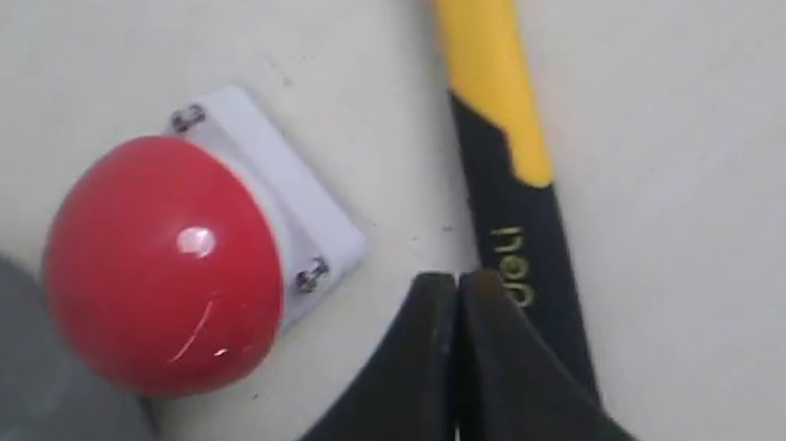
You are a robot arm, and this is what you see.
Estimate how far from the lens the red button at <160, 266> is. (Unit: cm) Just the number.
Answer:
23.3
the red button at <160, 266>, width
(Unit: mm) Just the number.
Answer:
74
